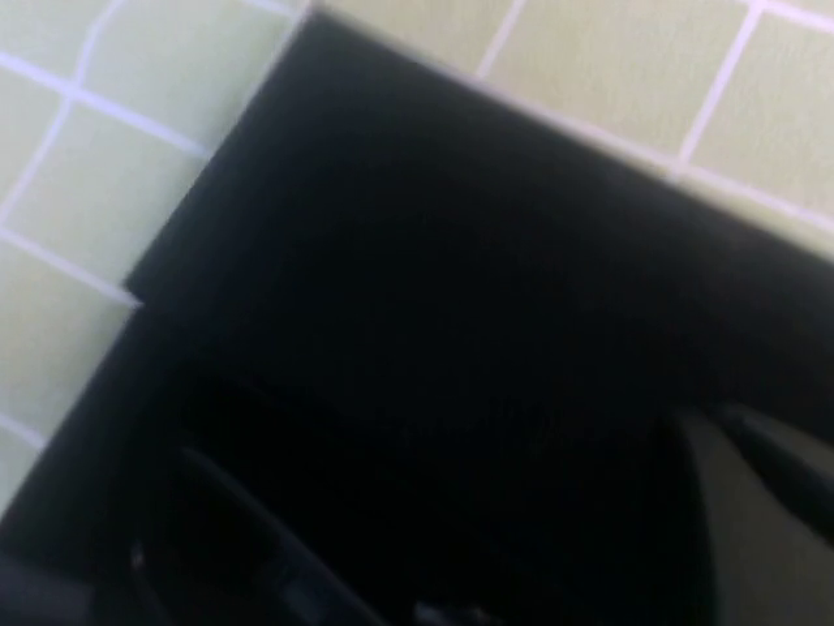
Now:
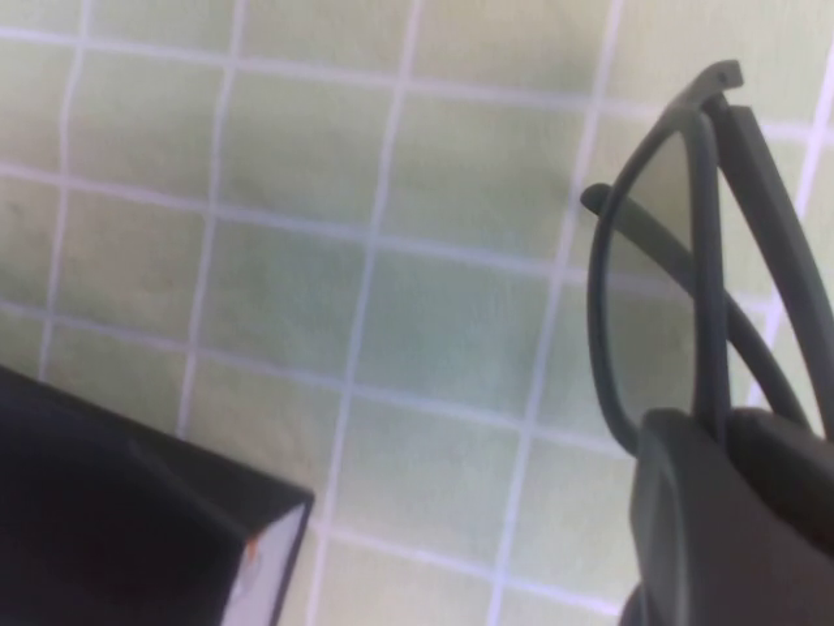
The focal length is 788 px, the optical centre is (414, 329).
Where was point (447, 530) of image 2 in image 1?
out of view
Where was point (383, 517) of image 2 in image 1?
out of view
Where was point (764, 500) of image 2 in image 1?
on the gripper
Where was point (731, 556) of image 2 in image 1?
on the gripper
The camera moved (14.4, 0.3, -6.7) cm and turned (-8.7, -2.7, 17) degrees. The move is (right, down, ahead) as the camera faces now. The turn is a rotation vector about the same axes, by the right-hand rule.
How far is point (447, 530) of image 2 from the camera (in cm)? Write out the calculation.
Same point in image 1: out of view, so can't triangulate
Depth ≈ 20.4 cm
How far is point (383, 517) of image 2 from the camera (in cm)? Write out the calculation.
Same point in image 1: out of view, so can't triangulate
Depth ≈ 20.9 cm
